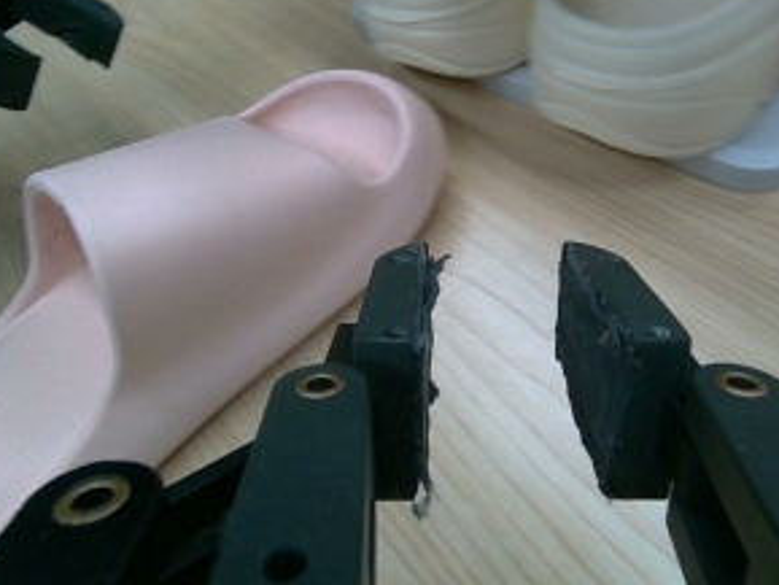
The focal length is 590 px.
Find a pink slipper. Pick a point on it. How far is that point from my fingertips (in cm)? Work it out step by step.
Where the fingertips would meet: at (495, 295), depth ≈ 11.2 cm
Pink slipper: at (208, 233), depth ≈ 18.4 cm
Forward = object depth − fingertip depth = 18.4 − 11.2 = 7.2 cm
Right of the fingertips ≈ -8.4 cm
Down from the fingertips ≈ -1.5 cm
Distance = √(forward² + right² + down²) = √(7.2² + (-8.4)² + (-1.5)²) = 11.2 cm
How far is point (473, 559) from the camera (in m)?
0.169
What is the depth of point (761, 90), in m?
0.201
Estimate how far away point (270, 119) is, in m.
0.256
